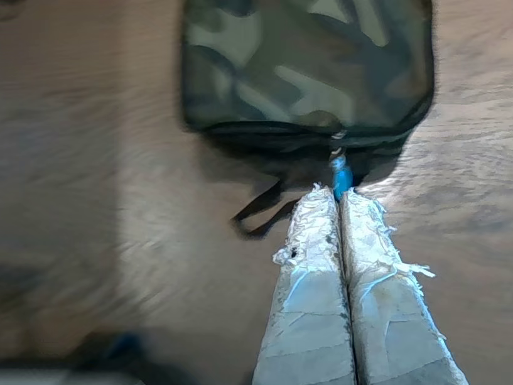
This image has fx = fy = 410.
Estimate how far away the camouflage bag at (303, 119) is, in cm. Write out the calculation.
Physical span ≈ 29.0 cm
Edge pixels: (183, 119), (422, 119)
Span in the image = 422 − 183 = 239 px
Distance = focal length × physical span / span in the image = 410 × 29.0 / 239 = 49.7 cm
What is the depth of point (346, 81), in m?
0.49
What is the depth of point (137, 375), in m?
0.43
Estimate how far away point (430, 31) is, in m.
0.49
